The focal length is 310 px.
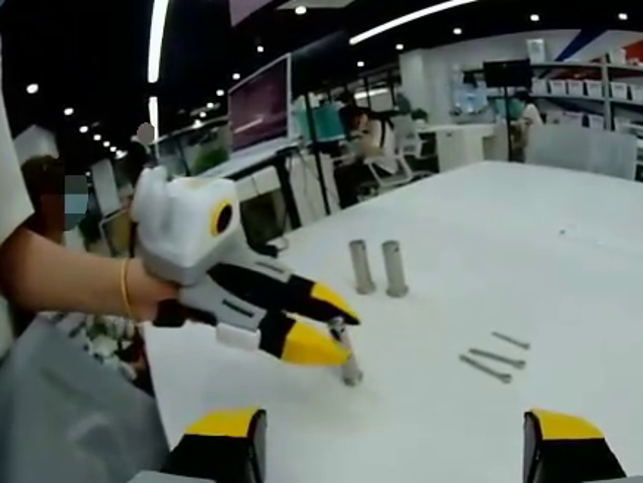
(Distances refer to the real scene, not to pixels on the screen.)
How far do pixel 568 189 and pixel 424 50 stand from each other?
5923 millimetres

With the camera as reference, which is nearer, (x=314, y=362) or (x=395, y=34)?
(x=314, y=362)

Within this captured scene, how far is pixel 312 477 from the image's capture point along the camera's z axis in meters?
0.168

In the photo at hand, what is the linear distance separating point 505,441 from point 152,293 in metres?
0.281

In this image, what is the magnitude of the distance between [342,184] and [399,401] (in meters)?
2.287

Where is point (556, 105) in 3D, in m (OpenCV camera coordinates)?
(3.603, -2.388, 3.632)

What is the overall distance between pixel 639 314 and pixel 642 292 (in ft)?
0.169

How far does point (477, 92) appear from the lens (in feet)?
13.105

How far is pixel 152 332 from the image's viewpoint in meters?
0.421

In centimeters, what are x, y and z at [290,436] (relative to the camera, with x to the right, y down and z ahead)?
(-3.0, 14.7, 20.6)

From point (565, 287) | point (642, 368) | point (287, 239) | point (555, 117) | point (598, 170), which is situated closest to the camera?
point (642, 368)

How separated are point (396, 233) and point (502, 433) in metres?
0.412

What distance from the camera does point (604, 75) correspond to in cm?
267.2

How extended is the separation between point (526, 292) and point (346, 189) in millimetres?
2198

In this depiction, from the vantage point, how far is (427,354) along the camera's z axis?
0.252 meters

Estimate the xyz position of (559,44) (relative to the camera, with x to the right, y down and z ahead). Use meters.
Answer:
(3.649, -3.530, 3.288)

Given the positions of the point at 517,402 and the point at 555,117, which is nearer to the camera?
the point at 517,402

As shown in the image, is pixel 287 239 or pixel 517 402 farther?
pixel 287 239

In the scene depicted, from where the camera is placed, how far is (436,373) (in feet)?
0.748

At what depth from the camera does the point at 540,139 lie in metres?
0.890

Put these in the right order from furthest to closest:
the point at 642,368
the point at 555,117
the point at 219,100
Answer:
the point at 219,100 > the point at 555,117 > the point at 642,368

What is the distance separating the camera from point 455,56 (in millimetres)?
4728

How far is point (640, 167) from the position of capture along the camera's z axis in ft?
7.289
